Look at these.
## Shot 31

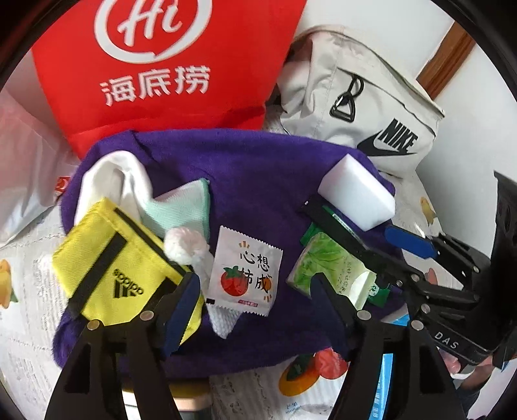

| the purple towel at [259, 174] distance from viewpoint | 20.8 cm |
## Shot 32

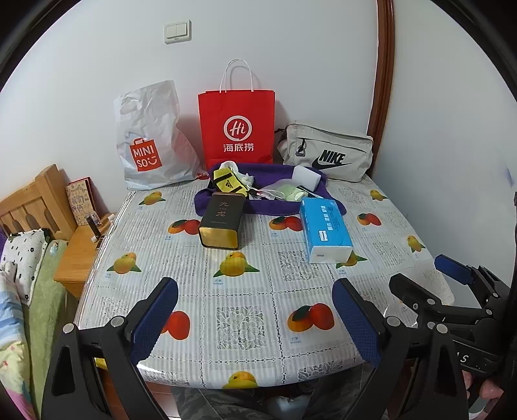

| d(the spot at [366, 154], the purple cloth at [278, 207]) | 42.3 cm |
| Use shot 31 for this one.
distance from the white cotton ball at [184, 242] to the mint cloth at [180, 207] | 3.2 cm |
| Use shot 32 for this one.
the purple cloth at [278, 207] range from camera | 48.4 cm |
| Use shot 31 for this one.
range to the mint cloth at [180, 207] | 14.2 cm |
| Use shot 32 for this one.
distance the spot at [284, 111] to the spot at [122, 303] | 76.4 cm |
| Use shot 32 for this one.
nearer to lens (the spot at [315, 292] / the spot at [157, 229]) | the spot at [315, 292] |
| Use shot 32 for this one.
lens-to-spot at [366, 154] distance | 60.4 cm |
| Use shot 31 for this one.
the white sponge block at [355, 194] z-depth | 18.3 cm |
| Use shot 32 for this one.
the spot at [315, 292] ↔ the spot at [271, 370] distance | 16.2 cm |
